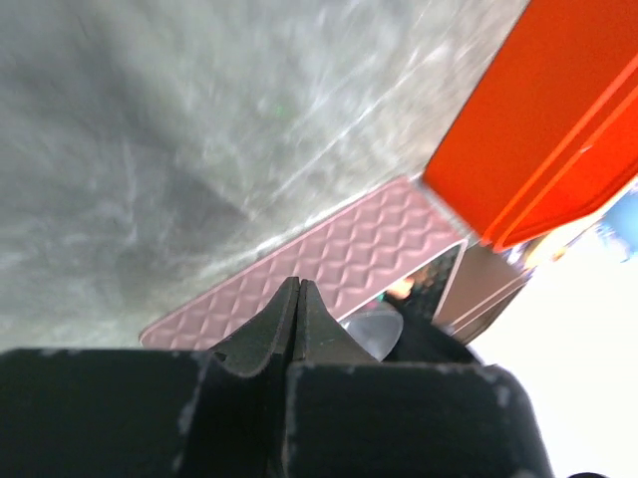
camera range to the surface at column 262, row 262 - 20.3 centimeters
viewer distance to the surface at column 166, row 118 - 11.8 centimeters
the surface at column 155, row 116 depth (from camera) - 11.5 centimeters
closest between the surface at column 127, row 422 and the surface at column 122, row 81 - the surface at column 127, row 422
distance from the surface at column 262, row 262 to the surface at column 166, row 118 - 10.0 centimeters
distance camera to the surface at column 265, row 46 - 11.8 centimeters
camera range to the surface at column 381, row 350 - 29.1 centimeters
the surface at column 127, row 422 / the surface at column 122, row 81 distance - 10.0 centimeters
